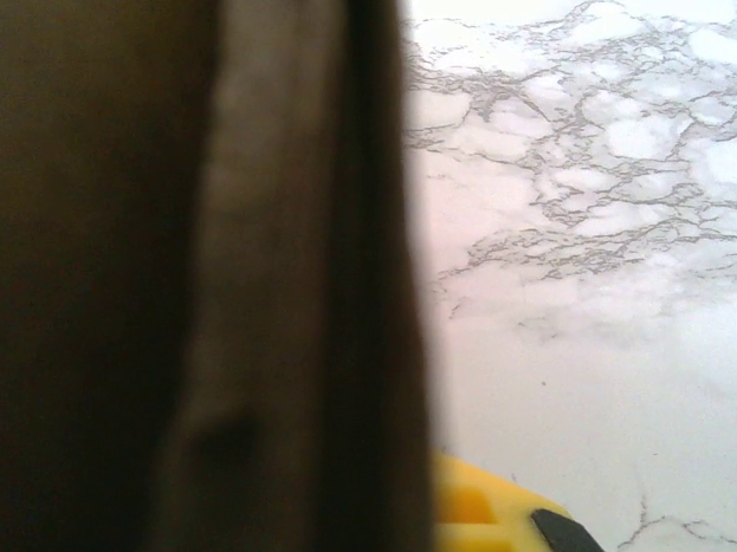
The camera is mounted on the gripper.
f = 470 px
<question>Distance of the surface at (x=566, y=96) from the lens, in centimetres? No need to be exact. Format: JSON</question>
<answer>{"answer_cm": 22}</answer>
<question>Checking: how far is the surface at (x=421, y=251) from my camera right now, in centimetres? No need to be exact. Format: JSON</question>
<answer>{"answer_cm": 19}</answer>
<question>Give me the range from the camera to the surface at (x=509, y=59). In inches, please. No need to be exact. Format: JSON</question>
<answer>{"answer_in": 9}</answer>
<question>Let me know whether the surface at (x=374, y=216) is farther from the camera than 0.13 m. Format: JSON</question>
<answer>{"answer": true}</answer>
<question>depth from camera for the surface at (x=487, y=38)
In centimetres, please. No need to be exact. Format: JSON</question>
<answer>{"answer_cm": 23}</answer>
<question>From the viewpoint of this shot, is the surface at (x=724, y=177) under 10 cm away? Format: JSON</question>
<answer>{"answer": false}</answer>
